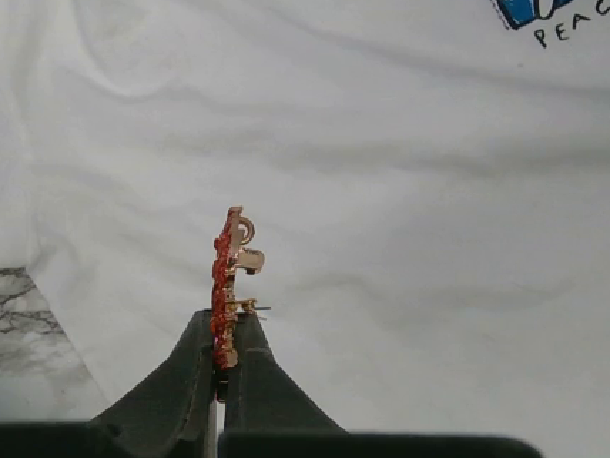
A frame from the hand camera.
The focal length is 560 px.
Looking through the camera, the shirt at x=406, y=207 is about 12.1 inches away.
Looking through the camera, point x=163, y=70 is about 12.1 inches away.
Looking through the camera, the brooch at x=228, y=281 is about 5.0 inches away.
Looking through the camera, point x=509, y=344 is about 12.1 inches away.
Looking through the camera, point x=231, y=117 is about 12.0 inches away.
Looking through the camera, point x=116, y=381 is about 12.1 inches away.
